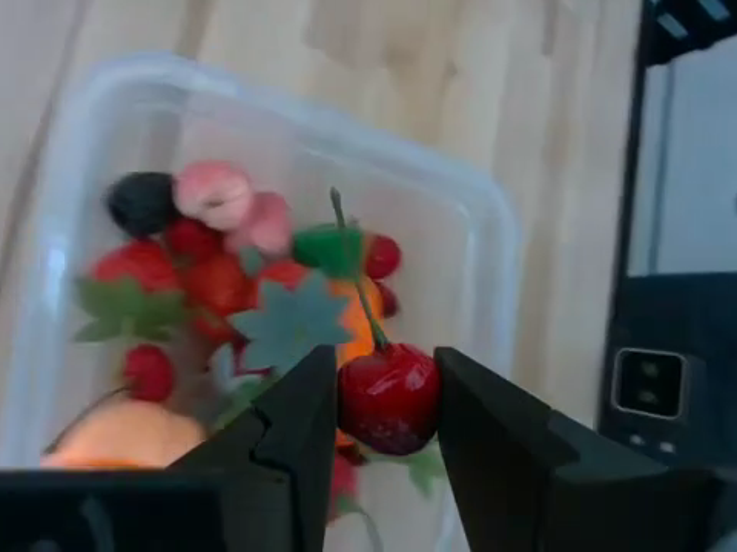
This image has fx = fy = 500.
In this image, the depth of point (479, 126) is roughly 32.2 cm.
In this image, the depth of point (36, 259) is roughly 17.6 cm.
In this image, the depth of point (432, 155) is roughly 29.6 cm.
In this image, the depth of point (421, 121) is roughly 29.3 cm.
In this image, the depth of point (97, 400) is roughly 18.4 cm.
